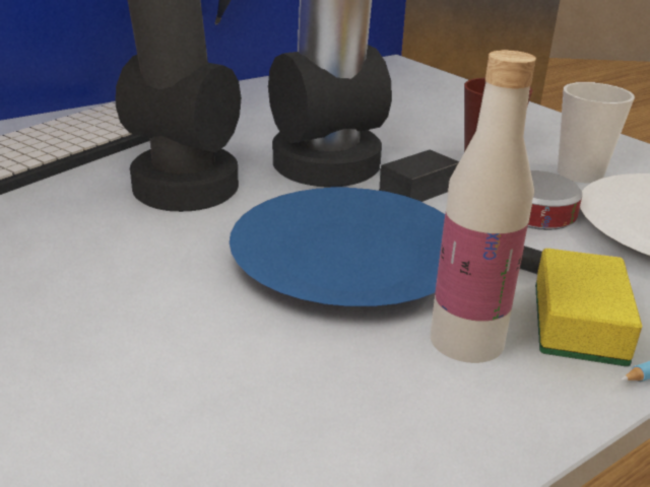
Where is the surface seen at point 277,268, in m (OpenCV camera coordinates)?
(-0.043, 0.023, 0.653)

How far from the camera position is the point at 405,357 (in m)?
0.557

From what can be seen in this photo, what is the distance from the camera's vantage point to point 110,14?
1.010 metres

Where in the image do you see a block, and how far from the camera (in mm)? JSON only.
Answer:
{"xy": [418, 176], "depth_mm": 779}

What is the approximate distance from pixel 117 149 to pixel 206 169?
0.182 metres

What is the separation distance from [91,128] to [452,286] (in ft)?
1.922

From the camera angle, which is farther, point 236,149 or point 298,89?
point 236,149

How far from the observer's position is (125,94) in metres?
0.731

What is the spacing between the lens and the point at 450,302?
0.537 m

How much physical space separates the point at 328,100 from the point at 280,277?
243 mm

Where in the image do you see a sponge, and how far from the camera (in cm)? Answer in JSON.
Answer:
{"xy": [586, 307], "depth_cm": 55.3}

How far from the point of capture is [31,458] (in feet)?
1.495

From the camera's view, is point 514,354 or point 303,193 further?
point 303,193

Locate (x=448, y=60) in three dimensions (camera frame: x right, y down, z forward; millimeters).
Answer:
(330, -490, 1901)

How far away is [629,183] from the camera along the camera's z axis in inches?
32.77

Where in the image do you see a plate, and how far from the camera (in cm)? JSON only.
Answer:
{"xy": [341, 246], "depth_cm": 69.9}

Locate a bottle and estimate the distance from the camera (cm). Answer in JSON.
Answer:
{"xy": [486, 220], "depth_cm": 49.3}

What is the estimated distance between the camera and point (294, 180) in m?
0.831

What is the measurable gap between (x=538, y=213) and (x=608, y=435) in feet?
0.980

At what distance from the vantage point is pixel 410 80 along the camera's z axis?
121.0cm

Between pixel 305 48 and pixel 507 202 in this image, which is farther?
pixel 305 48
